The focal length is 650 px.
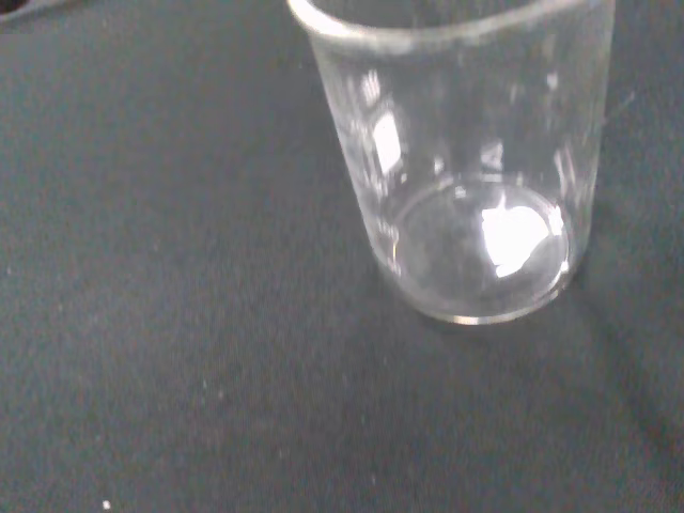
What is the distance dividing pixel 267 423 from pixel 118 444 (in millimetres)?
43

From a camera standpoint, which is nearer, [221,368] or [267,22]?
[221,368]

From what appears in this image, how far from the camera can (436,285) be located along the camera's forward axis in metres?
0.185

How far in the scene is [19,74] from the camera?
0.318 meters

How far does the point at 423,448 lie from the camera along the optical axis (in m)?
0.165

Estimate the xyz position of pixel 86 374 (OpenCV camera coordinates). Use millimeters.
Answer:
(-78, 35, 199)

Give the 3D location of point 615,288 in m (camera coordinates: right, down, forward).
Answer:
(0.075, 0.009, 0.184)

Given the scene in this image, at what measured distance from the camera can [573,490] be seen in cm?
15.2

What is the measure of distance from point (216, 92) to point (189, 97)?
0.039ft

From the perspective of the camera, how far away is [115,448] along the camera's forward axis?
0.595 ft

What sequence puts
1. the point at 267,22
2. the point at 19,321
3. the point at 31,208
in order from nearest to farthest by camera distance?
the point at 19,321
the point at 31,208
the point at 267,22

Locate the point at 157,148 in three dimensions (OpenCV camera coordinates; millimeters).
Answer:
(-75, -44, 263)

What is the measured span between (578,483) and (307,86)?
184 millimetres

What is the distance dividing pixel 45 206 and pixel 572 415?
0.202 m

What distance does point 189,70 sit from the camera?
29.4cm

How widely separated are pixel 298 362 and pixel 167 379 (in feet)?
0.129

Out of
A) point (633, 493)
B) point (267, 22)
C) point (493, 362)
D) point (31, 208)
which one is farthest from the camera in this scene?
point (267, 22)

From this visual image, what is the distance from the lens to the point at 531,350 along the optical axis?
176mm

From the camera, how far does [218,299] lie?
0.681 feet

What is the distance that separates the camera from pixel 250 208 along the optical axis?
0.231 metres

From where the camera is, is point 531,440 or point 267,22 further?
point 267,22

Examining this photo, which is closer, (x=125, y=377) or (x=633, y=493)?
(x=633, y=493)

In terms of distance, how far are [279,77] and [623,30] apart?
0.137 m
